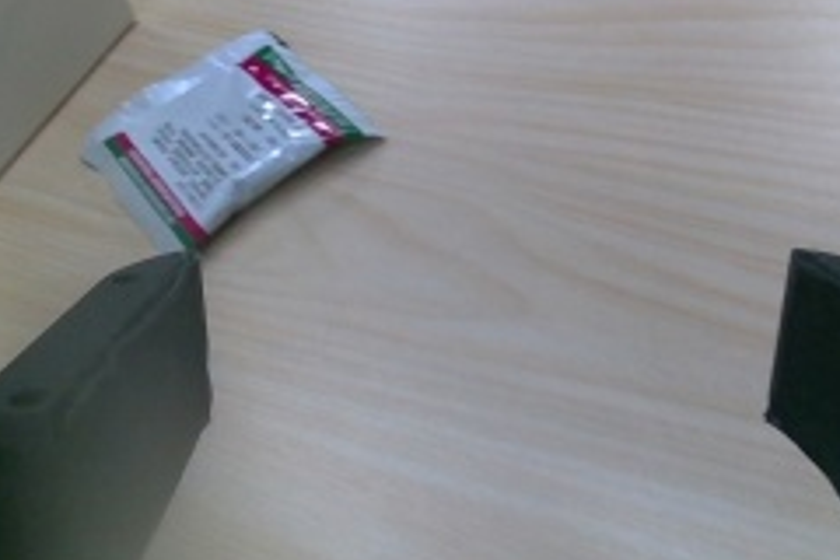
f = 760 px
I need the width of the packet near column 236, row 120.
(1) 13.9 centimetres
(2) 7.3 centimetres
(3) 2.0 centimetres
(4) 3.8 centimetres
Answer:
(2)
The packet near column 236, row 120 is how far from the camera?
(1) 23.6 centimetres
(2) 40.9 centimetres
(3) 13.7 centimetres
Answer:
(1)
